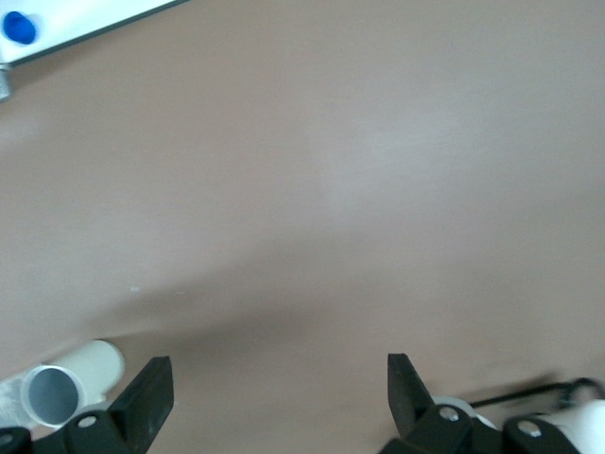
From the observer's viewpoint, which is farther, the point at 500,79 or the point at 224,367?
the point at 224,367

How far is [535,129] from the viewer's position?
0.481m

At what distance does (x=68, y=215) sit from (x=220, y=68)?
1.041 feet

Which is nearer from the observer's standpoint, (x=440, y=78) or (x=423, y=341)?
(x=440, y=78)

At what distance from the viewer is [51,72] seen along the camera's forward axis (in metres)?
0.527

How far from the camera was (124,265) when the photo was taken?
1.804 feet

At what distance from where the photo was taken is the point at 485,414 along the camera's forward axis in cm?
51.9

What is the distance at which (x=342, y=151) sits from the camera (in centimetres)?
50.6

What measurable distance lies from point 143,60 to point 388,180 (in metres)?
0.388

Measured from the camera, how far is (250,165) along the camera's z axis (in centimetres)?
51.9

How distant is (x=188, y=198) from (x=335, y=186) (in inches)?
8.37

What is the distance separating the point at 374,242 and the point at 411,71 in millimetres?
236

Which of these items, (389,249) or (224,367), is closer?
(389,249)

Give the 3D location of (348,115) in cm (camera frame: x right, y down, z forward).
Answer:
(5.9, -15.4, 50.1)

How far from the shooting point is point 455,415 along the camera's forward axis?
0.102 metres

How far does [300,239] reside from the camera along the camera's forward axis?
0.523 m

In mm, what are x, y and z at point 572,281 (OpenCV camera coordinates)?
(365, 72, 495)

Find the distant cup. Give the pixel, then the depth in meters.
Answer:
(59, 386), 0.473 meters
